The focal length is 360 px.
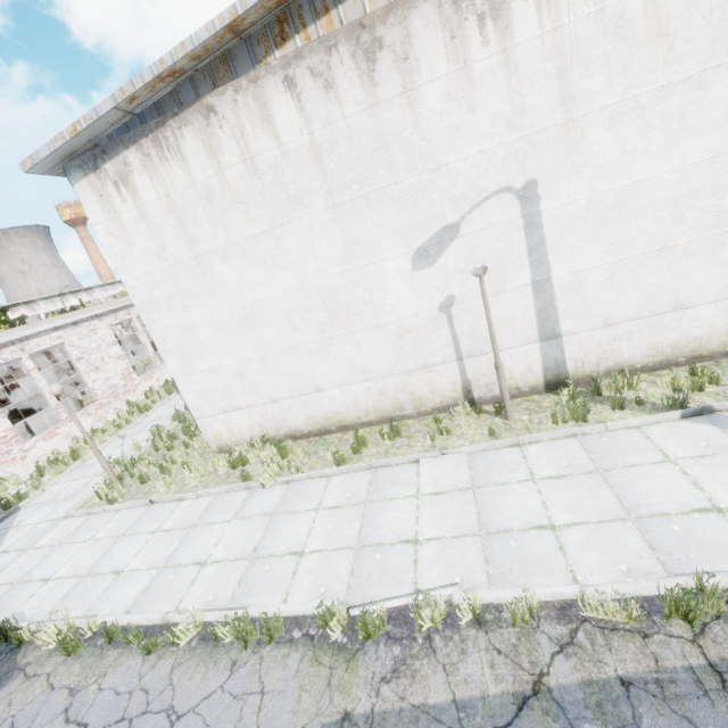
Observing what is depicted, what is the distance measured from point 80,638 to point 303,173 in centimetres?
923

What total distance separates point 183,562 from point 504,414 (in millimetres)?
7197

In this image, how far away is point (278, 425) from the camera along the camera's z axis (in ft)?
32.8

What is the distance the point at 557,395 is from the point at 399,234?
16.4 ft

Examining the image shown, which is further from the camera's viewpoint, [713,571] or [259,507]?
[259,507]

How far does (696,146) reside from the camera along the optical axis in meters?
6.34

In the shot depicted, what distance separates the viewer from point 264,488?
8.35 meters

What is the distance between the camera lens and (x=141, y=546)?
7805 mm

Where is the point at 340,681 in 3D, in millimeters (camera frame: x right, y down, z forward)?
(-270, 3685, 4219)

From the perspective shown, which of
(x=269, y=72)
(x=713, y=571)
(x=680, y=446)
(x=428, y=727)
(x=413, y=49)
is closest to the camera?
(x=428, y=727)

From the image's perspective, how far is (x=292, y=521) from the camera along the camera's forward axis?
7.04 m

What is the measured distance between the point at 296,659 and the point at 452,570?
7.56 feet

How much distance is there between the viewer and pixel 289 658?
4656 millimetres

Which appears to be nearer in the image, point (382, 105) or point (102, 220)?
point (382, 105)

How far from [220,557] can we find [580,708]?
576cm

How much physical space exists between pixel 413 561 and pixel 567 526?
2.25 metres

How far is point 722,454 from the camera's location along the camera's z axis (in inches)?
213

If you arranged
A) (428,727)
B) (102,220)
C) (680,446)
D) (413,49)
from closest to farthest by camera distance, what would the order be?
(428,727)
(680,446)
(413,49)
(102,220)

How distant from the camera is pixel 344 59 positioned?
21.8 ft

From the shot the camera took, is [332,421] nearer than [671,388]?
No

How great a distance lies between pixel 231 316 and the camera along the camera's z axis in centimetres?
895

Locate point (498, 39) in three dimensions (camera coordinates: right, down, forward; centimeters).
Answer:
(230, -553, 620)

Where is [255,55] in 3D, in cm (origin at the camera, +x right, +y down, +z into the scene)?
(-204, -580, 683)
